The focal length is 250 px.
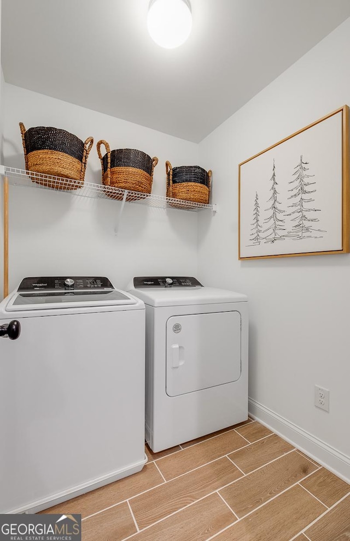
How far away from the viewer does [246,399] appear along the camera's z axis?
1756 mm

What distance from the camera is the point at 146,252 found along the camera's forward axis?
230 centimetres

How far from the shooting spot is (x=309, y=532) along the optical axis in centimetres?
102

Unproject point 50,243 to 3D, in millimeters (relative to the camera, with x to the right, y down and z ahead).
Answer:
(-947, -208, 1900)

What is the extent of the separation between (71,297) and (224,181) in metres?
1.60

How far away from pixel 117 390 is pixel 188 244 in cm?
160

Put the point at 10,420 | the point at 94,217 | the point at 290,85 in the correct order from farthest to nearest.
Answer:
the point at 94,217, the point at 290,85, the point at 10,420

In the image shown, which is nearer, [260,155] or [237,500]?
[237,500]

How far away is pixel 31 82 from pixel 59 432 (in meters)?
2.21

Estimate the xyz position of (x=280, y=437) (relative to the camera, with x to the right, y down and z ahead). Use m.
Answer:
(0.69, 1.08, 1.62)

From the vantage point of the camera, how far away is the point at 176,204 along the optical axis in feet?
7.43

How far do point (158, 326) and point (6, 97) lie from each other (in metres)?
1.92

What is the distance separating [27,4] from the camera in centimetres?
124

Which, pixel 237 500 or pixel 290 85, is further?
pixel 290 85

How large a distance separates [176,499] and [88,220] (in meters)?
1.87

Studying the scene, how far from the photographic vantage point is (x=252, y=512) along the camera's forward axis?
1.11m

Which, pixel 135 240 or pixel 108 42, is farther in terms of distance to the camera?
pixel 135 240

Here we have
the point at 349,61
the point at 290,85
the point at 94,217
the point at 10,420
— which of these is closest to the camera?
the point at 10,420

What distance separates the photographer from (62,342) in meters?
1.15

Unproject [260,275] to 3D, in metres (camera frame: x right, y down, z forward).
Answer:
(0.62, 0.04, 1.82)

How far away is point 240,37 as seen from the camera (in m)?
1.42

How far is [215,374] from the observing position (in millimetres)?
1635

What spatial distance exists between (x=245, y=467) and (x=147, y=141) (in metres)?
2.53
